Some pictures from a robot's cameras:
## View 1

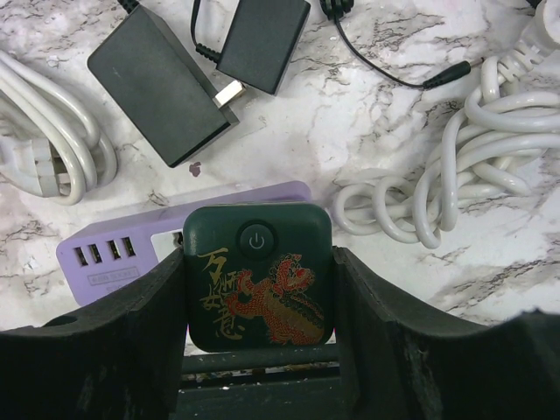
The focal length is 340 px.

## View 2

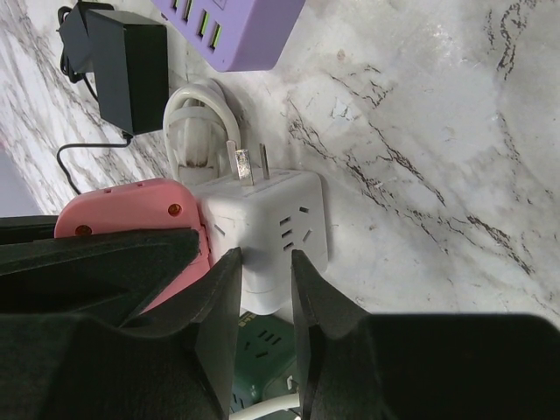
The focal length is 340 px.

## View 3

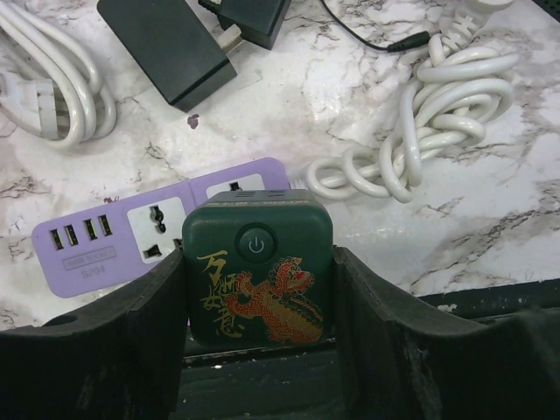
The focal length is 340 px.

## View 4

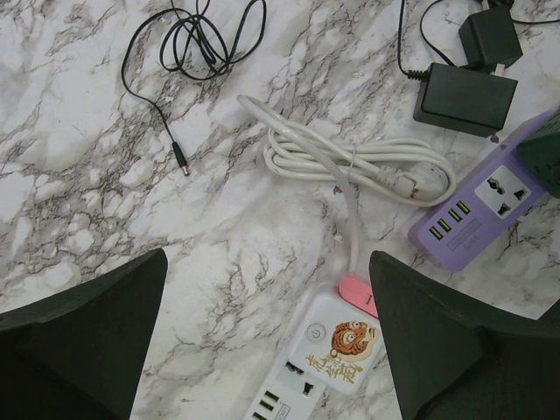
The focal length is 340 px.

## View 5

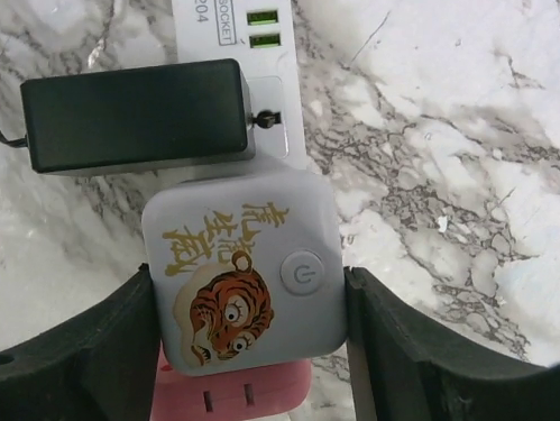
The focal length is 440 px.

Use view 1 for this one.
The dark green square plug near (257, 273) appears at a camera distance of 0.122 m.
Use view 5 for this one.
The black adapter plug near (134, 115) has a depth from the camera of 0.137 m.
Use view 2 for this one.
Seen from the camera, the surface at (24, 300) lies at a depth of 0.122 m.
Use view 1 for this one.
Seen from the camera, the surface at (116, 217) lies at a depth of 0.232 m.
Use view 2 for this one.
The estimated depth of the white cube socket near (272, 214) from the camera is 0.147 m.
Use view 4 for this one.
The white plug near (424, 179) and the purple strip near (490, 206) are 0.060 m apart.
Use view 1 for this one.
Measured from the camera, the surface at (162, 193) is 0.226 m away.
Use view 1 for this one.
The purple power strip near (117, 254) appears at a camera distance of 0.209 m.
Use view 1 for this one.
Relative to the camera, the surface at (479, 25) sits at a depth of 0.195 m.
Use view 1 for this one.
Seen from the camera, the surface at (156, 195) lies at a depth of 0.227 m.
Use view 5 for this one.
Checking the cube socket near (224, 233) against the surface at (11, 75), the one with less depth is the cube socket near (224, 233).
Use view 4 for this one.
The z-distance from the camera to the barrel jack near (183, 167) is 0.344 m.
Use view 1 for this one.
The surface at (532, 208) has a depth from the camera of 0.223 m.
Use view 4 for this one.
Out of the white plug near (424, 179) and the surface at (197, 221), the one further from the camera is the surface at (197, 221).
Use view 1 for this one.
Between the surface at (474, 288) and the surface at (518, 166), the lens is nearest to the surface at (518, 166).
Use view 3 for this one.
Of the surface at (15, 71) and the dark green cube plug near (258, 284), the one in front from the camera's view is the dark green cube plug near (258, 284).
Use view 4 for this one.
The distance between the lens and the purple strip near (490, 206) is 0.286 m.
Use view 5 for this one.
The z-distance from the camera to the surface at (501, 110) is 0.230 m.
